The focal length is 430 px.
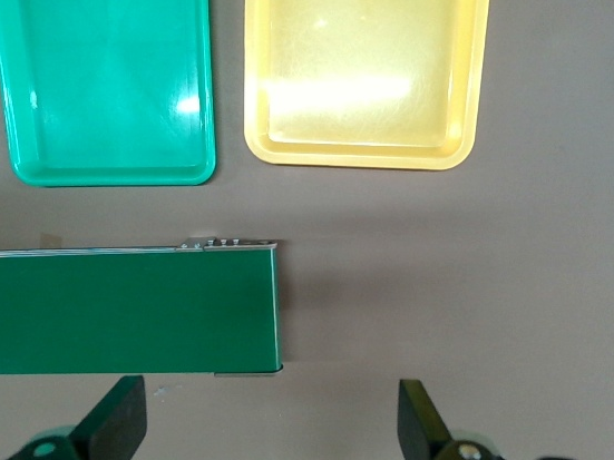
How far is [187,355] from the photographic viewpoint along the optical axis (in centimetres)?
51.0

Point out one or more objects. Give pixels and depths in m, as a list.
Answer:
- yellow tray (363, 57): 0.505 m
- dark-green conveyor belt (103, 310): 0.502 m
- green tray (107, 69): 0.519 m

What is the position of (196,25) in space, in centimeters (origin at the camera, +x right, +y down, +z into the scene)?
(-13.0, -24.1, 50.4)

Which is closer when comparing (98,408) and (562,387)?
(98,408)

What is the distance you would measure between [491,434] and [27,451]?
63.5 centimetres

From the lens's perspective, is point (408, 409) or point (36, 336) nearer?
point (408, 409)

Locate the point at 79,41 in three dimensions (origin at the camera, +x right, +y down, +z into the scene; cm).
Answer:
(-27.3, -22.6, 51.4)

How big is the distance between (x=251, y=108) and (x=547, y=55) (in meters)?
0.35

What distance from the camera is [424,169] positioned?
0.53 metres

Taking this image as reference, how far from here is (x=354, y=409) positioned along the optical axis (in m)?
0.59

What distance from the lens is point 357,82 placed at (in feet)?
1.68

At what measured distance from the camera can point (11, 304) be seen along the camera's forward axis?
0.50 metres

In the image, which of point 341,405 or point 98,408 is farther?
point 341,405

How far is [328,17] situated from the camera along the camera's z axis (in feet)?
1.63

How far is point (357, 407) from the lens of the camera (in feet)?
1.95

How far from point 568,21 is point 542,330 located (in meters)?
0.38

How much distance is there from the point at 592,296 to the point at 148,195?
584 mm

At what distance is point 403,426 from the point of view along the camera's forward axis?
14.1cm
